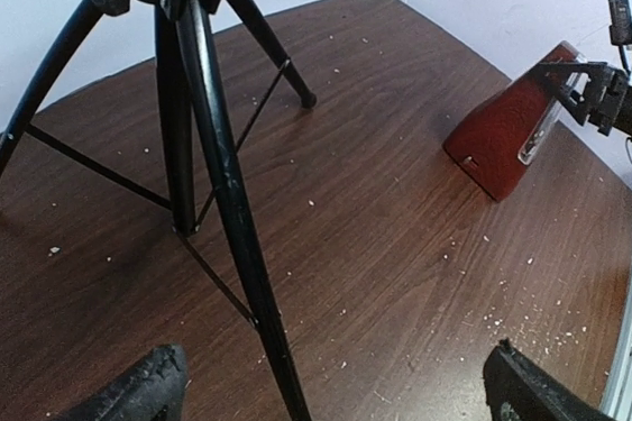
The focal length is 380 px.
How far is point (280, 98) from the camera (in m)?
0.453
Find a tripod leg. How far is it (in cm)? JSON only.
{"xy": [194, 28], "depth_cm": 12.4}
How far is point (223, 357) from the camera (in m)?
0.266
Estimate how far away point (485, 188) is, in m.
0.452
